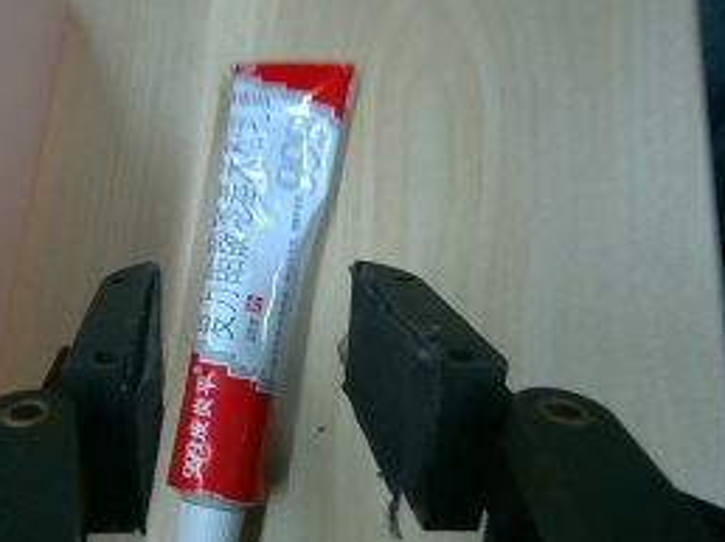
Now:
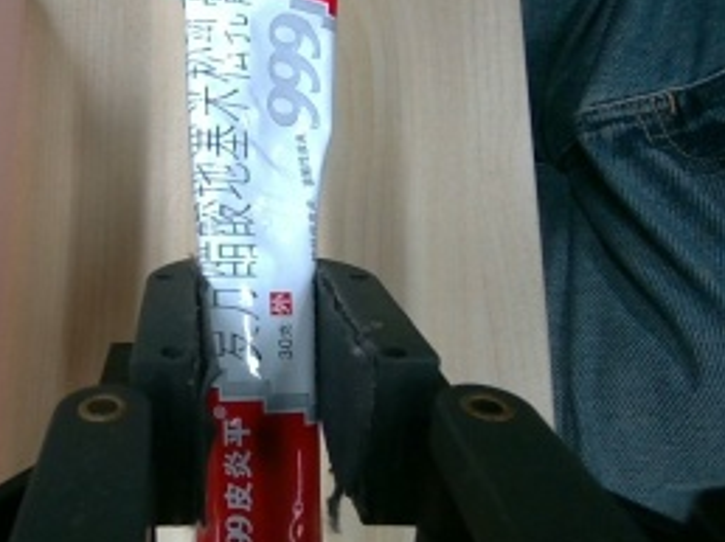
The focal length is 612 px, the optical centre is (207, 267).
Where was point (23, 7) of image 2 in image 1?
[62, 29]
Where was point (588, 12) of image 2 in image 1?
out of view
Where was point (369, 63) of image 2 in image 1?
[478, 106]
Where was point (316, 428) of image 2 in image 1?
on the gripper
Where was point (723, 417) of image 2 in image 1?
out of view
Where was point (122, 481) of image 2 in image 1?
on the gripper
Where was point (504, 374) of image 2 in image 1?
out of view
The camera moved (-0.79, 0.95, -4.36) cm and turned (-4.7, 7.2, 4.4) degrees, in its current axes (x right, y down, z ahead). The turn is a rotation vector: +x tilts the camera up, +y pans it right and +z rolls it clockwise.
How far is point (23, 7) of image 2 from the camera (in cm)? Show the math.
In image 1: (62, 29)
Lens distortion: small
Corrected for the turn = (62, 29) rotated by (4.7, -7.2, -4.4) degrees = (-51, -26)
Parallax in x = -51 - 23 = -74 px
Pixels from centre = -51 - 207 = -258 px
Depth = (focal length * move right - pixels from centre * move ahead) / parallax = (612 * (-0.79) - (-258) * (-4.36)) / (-74) = (-483.48 - 1124.88) / (-74) = -1608.36 / (-74) = 21.7 cm
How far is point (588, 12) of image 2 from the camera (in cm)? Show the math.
In image 1: out of view, so can't triangulate
Depth by eye ~ 26.8 cm
